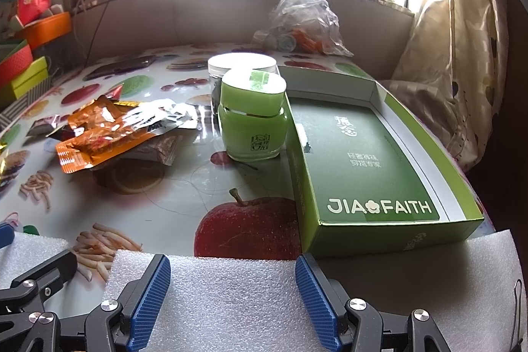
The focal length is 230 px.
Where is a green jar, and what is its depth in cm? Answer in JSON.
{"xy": [251, 114], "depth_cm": 15.6}
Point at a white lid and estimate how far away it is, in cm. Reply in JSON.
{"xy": [220, 64], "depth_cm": 20.1}
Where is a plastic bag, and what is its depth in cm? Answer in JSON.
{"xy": [302, 21], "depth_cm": 40.1}
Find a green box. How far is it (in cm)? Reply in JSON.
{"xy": [376, 184], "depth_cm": 16.6}
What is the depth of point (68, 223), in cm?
15.3
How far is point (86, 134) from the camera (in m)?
0.176
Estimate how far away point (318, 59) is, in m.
0.429
